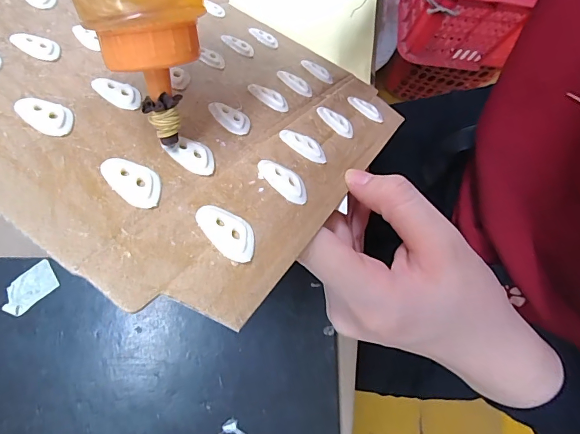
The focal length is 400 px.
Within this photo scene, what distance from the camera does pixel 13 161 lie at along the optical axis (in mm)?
130

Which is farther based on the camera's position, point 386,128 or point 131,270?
point 386,128

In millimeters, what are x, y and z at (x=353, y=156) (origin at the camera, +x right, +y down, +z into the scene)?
(32, -32, 215)

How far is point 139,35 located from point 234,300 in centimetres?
9.0

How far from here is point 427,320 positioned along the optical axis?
0.587 ft

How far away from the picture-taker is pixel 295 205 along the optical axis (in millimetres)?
168

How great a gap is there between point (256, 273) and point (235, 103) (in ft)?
0.337

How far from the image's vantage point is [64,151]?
0.462 feet

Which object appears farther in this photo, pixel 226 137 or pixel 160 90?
pixel 226 137

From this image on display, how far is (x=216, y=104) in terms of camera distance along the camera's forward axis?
19.2 cm

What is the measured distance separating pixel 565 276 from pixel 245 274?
0.855 feet

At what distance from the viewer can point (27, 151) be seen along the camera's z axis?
135 mm

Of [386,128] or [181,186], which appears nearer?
[181,186]

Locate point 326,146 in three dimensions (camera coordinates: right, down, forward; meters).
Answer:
(0.018, -0.037, 0.212)

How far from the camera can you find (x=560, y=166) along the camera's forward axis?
29.4cm

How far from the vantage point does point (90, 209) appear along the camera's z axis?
0.426ft

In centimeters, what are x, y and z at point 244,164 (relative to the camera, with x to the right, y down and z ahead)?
(-2.1, -2.3, 17.4)

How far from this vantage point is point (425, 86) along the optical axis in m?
1.041

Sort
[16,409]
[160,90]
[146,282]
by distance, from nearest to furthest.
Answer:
[146,282], [160,90], [16,409]

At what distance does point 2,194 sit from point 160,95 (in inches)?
2.46

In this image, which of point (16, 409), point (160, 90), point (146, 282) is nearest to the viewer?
point (146, 282)

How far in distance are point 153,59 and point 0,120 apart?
0.222 ft
